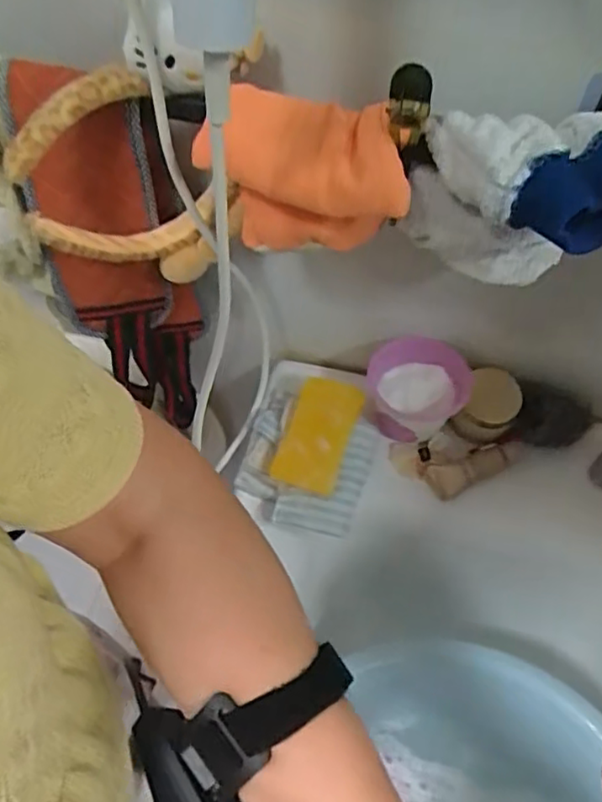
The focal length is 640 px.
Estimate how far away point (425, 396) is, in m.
0.563
